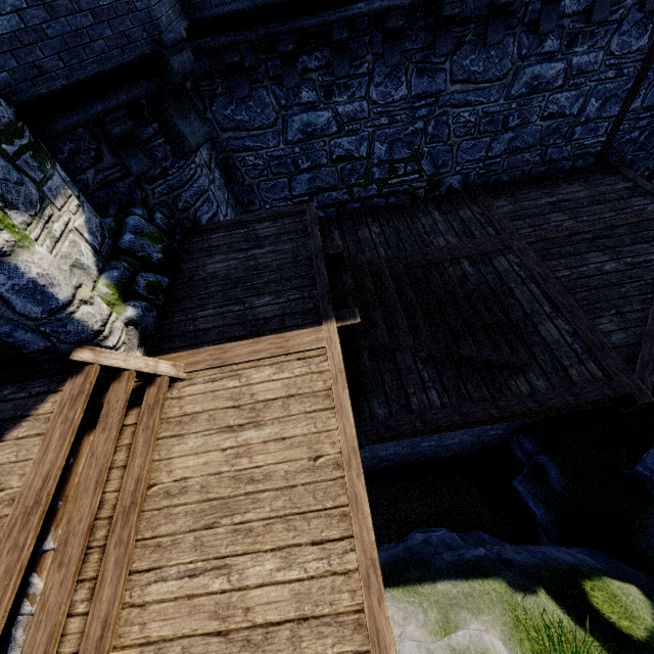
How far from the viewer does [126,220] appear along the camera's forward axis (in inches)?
188

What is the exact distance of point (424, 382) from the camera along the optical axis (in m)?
5.62

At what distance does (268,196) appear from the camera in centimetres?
838

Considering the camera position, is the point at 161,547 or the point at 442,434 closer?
the point at 161,547

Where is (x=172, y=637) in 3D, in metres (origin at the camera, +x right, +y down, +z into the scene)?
(-1.16, 2.33, 2.46)

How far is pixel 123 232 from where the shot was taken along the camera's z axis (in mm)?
4621

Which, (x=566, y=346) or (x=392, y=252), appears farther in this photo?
(x=392, y=252)

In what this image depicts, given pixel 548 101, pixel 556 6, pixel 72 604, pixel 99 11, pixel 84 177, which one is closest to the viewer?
pixel 72 604

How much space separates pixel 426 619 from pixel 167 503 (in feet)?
11.2

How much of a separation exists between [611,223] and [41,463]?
10.5m

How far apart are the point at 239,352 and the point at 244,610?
7.93 ft

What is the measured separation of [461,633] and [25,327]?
18.0ft

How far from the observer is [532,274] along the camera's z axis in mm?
6719

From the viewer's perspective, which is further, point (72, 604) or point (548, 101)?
point (548, 101)

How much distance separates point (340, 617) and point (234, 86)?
8.15 m

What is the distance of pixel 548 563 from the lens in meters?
4.68

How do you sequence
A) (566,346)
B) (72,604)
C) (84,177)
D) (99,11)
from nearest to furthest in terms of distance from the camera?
(72,604), (99,11), (84,177), (566,346)

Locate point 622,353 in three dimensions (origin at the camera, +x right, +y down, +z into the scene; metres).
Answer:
(4.94, 0.43, 5.46)

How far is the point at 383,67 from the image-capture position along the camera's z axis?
659 cm

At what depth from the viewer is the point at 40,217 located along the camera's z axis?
11.0ft

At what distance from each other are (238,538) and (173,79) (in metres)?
5.61

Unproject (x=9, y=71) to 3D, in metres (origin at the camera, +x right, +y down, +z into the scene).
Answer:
(-3.25, -2.63, 3.35)

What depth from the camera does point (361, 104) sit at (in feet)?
23.1
